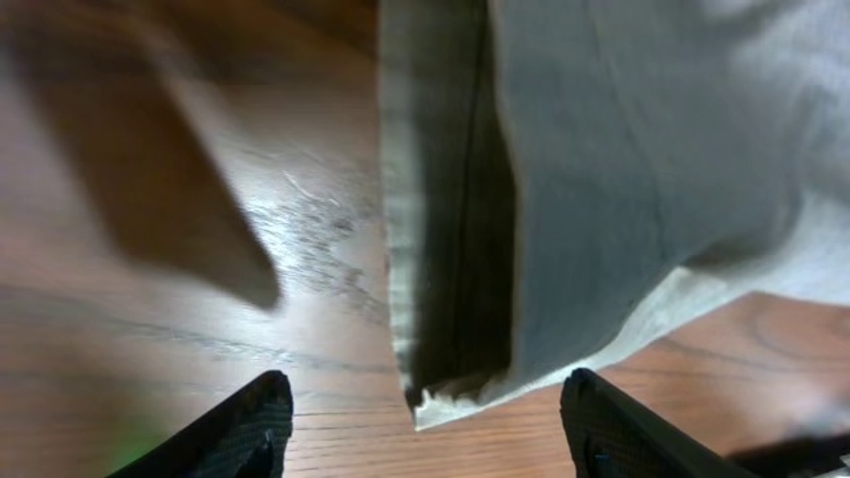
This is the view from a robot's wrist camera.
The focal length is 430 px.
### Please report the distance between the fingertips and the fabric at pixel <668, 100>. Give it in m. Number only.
0.092

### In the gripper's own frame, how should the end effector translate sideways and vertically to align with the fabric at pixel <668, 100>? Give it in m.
0.061 to the right and 0.056 up

